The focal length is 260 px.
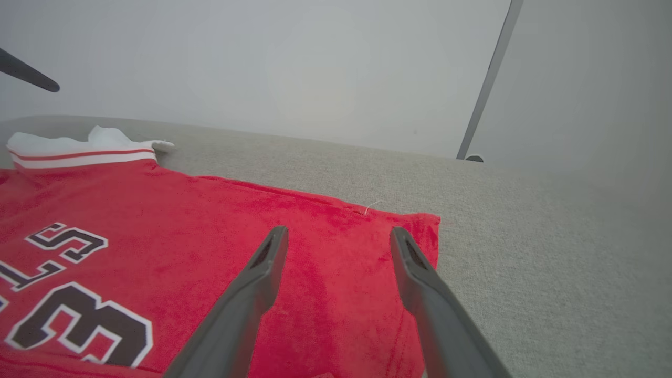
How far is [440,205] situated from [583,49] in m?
0.461

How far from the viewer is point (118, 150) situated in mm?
278

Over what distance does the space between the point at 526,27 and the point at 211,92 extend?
2.058 feet

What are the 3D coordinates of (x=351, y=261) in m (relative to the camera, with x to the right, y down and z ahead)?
(0.012, 0.054, 0.190)

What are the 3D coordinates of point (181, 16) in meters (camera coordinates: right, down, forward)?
(-0.301, -0.337, 0.493)

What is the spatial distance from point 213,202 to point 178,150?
0.141m

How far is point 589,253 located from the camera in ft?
0.690

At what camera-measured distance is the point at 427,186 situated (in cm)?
28.0

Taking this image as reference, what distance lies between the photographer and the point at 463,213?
9.57 inches

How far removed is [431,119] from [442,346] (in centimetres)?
55.1

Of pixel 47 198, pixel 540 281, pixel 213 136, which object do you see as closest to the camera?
pixel 540 281

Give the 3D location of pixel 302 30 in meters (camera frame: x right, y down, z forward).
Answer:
(-0.061, -0.302, 0.490)

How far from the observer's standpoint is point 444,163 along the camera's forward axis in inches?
13.00

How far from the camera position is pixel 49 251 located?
0.595ft

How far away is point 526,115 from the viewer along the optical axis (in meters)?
0.510

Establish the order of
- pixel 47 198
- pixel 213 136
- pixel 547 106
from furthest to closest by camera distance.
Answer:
pixel 547 106 → pixel 213 136 → pixel 47 198

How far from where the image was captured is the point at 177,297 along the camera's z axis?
0.529 feet

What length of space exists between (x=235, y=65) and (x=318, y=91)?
182 mm

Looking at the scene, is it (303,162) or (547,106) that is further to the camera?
(547,106)

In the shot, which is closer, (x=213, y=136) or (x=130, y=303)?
(x=130, y=303)

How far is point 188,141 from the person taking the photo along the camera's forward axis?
0.352 m

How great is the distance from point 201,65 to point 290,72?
192 mm
